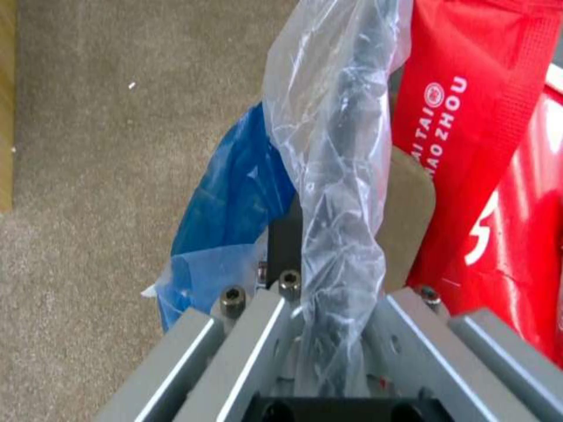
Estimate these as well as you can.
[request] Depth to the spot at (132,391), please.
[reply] 6.4 centimeters
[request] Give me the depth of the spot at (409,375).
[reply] 8.0 centimeters
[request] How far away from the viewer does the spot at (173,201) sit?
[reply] 42.3 centimeters
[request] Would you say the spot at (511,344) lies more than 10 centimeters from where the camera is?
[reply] Nope
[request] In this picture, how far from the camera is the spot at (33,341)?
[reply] 33.6 centimeters
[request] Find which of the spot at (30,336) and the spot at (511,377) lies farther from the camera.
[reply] The spot at (30,336)
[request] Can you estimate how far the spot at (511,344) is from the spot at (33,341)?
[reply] 44.8 centimeters
